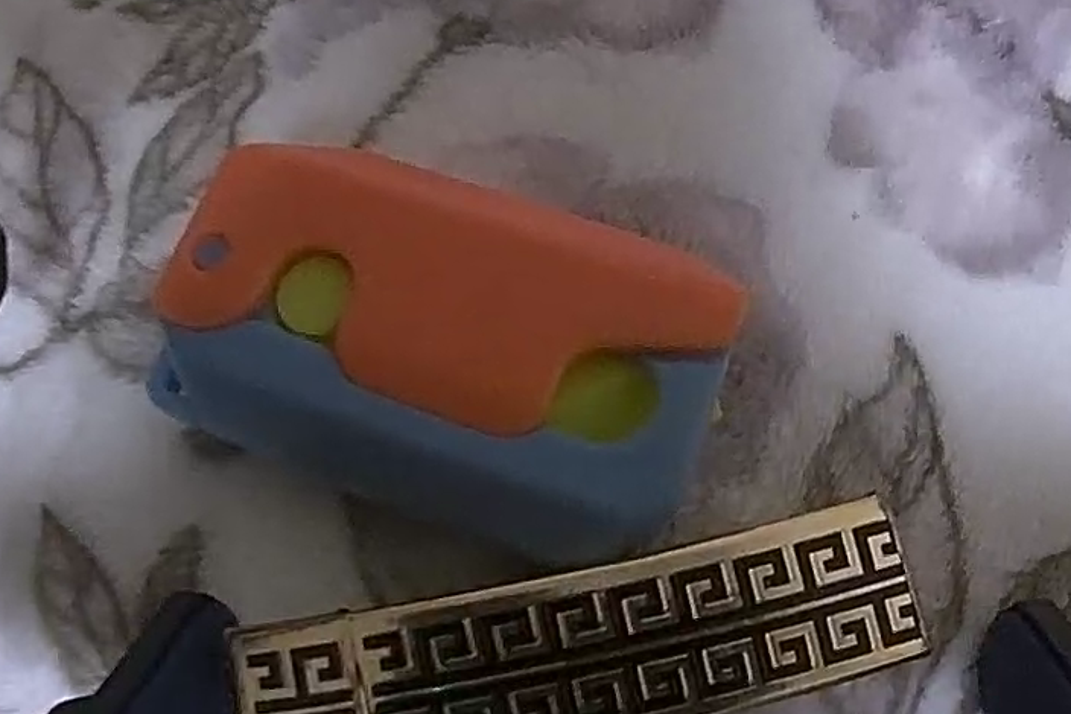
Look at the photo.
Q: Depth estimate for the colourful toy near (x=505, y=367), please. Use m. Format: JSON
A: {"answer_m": 0.105}
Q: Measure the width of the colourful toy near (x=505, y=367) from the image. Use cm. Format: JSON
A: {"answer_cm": 4.0}
